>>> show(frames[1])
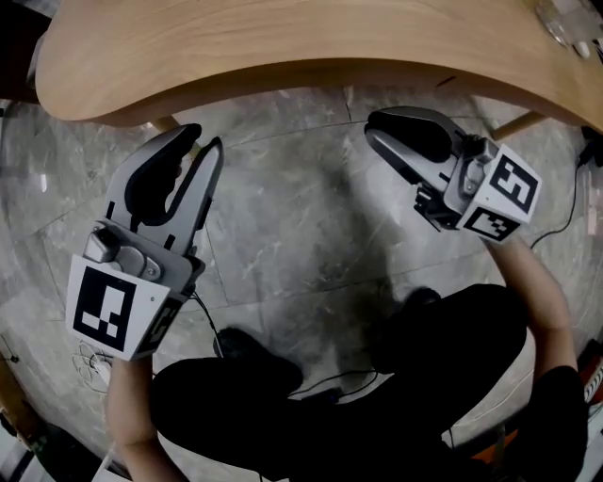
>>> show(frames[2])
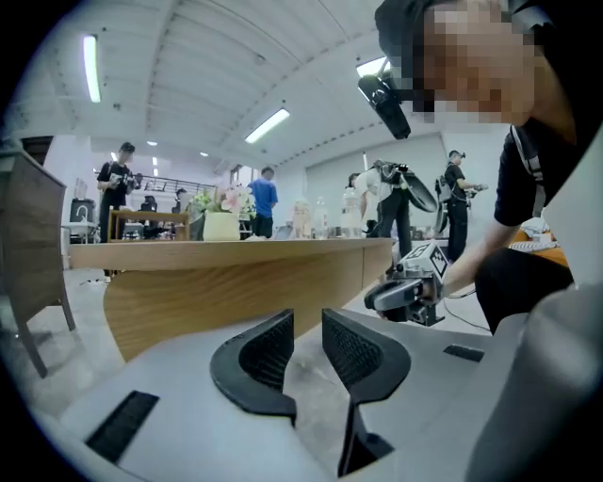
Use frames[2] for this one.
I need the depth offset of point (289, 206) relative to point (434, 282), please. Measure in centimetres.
Looks like 399 centimetres.

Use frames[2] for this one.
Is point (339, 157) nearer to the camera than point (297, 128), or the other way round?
Going with point (297, 128).

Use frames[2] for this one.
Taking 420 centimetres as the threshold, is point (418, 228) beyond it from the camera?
no

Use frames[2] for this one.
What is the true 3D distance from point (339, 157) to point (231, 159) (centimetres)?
I'd say 293 centimetres.

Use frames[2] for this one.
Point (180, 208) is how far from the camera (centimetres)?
It's about 267 centimetres away.

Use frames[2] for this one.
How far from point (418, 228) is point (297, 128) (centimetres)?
Around 327 centimetres.

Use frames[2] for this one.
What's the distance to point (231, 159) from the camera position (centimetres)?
About 335 centimetres.

